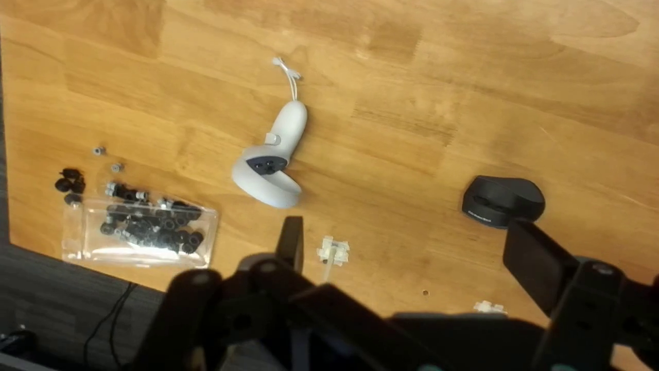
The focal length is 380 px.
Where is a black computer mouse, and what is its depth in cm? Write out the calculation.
Location: (502, 200)
Opposite edges: (501, 228), (505, 178)
Apparent size = √((505 - 501)² + (228 - 178)²) = 50 px
Physical size ≈ 6.5 cm
Depth = focal length × physical size / apparent size = 380 × 6.5 / 50 = 49.4 cm
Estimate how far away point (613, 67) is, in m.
0.442
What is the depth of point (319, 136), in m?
0.517
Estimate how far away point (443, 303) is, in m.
0.578
